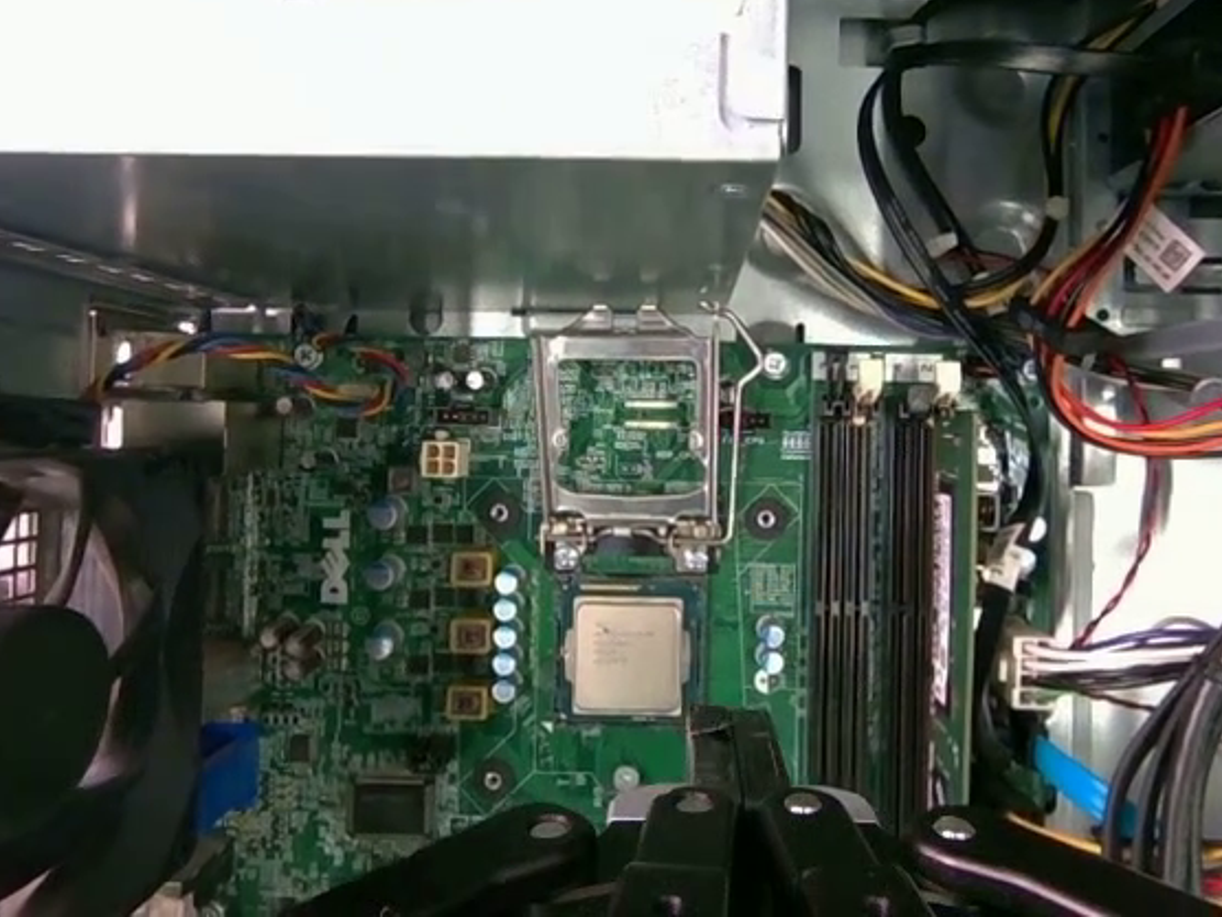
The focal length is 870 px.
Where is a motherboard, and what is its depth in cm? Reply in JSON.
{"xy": [473, 652], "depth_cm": 23.7}
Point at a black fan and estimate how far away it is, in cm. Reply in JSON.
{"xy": [89, 652], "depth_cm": 15.9}
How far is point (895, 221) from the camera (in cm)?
23.1
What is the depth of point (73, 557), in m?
0.169
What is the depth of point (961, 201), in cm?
25.9
